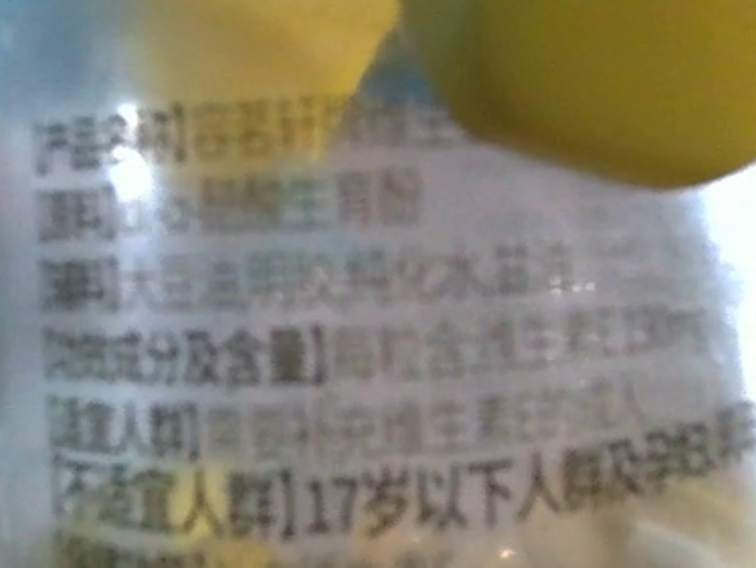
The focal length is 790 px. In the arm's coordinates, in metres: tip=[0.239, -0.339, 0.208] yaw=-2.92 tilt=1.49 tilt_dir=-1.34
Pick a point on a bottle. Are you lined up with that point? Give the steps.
Bottle: pixel (374, 405)
Going straight down, the gripper lands: below the image
Offset right in the image ≈ 0.002 m
Offset up in the image ≈ -0.027 m, after correcting for the viewing angle (in raw pixels, the point is above the landing spot)
Image right, in the arm's axes = (cos(yaw), sin(yaw)) = (cos(-2.92), sin(-2.92)) = (-0.976, -0.220)
Image up, in the arm's axes = (-sin(yaw), cos(yaw)) = (0.220, -0.976)
Move = offset right * image right + offset up * image up = 0.002 * (-0.976, -0.220) + (-0.027) * (0.220, -0.976) = (-0.008, 0.026) m
Goal = tip + move = (0.239, -0.339) + (-0.008, 0.026) = (0.231, -0.313) m
Distance to move = sqrt((-0.008)^2 + 0.026^2) = 0.027 m
Lined up (within 0.02 m)? 0.027 >= 0.02, so no
